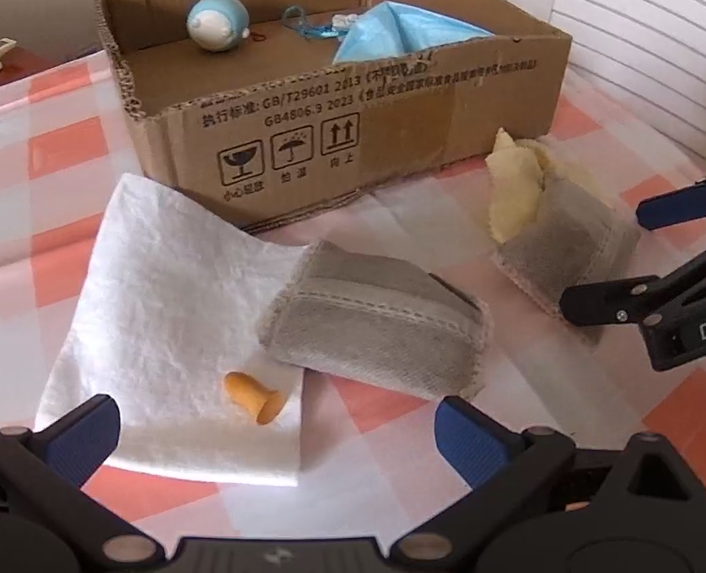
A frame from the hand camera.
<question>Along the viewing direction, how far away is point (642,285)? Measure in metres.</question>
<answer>0.173 m</answer>
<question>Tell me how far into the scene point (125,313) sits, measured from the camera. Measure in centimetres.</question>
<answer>17.1 cm</answer>
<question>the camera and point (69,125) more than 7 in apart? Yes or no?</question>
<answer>Yes</answer>
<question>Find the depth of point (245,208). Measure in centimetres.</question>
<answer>22.5 cm</answer>
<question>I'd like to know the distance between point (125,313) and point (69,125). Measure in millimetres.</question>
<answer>210 mm</answer>
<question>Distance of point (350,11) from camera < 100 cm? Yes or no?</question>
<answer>Yes</answer>
